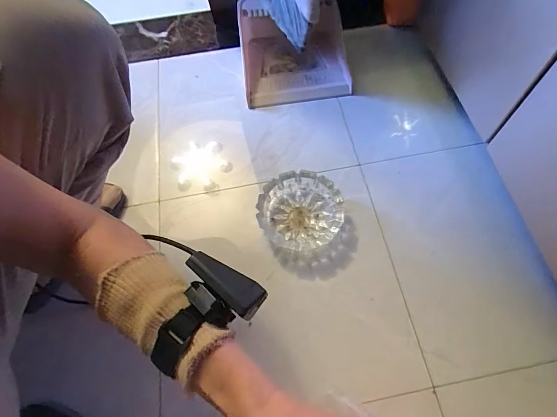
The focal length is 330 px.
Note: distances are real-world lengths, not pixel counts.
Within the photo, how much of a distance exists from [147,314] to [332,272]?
1.157 feet

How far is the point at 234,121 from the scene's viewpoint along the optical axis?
726mm

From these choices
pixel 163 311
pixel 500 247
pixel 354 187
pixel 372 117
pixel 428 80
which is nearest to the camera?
pixel 163 311

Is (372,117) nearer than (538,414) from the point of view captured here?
No

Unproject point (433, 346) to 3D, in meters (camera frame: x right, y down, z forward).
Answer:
(0.240, 0.213, 0.488)

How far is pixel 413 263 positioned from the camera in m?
0.550

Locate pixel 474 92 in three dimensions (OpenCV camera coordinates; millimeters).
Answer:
(634, -374, 1015)

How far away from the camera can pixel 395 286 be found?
535 millimetres

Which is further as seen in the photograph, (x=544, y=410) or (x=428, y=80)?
(x=428, y=80)

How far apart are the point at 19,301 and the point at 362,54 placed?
107.7 cm

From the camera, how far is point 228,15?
91.8 cm

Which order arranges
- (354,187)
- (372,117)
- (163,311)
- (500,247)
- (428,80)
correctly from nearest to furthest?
(163,311)
(500,247)
(354,187)
(372,117)
(428,80)

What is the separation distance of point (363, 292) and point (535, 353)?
26.3 centimetres

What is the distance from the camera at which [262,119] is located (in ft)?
2.391

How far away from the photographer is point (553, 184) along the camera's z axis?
499 millimetres

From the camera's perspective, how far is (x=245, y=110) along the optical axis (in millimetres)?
741

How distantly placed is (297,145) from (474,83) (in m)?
0.735

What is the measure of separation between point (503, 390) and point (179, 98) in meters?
0.860

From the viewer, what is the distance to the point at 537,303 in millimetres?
497

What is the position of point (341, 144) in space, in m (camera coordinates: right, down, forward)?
(0.131, -0.131, 0.660)

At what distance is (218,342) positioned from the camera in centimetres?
24.7

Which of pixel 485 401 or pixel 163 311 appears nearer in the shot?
pixel 163 311

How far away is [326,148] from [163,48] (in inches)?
19.80
